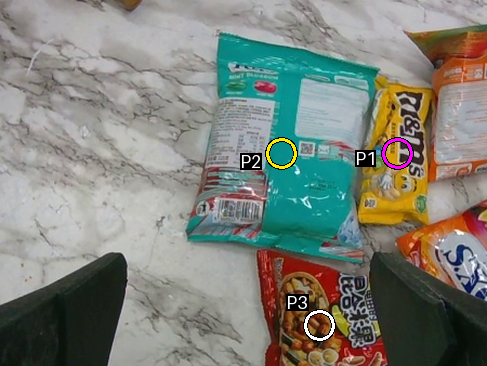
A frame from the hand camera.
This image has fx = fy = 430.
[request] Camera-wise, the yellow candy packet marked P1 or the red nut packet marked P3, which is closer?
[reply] The red nut packet
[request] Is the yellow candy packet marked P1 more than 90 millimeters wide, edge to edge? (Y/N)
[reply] N
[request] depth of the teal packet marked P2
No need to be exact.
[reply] About 319 millimeters
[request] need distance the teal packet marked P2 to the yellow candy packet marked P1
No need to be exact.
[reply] About 95 millimeters
